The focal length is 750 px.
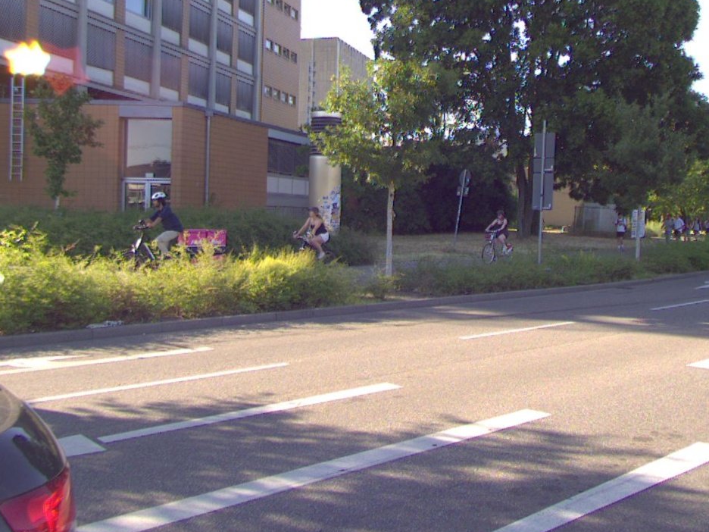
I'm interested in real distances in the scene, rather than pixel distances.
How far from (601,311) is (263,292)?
6024 millimetres

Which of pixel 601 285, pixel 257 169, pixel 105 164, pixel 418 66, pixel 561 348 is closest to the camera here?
pixel 561 348

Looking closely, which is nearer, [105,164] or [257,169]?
[105,164]

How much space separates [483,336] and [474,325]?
1081 millimetres

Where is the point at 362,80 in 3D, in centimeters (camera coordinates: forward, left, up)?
(1469, -15, 352)

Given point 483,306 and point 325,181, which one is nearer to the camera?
point 483,306

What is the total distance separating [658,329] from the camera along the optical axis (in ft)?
36.6

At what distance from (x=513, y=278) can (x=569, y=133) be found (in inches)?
617

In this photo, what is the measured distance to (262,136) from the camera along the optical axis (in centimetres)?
3159

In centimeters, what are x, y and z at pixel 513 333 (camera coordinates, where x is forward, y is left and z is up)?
(1046, -220, -90)

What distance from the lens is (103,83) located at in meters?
40.0

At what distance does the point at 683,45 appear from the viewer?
34.1 m

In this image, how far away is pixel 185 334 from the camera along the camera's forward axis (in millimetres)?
10084

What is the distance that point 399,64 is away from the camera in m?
14.0

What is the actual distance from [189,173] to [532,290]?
47.7ft

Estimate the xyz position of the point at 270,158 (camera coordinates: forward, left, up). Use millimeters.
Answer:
(32856, 3682, 4587)

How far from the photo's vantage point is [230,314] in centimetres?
1135

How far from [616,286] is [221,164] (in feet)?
51.8

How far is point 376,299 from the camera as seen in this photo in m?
13.6

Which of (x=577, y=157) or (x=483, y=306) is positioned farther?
(x=577, y=157)

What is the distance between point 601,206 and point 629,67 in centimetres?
1952

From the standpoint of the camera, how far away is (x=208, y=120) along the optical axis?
90.5ft

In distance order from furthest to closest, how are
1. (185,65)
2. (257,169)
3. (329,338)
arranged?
(185,65), (257,169), (329,338)
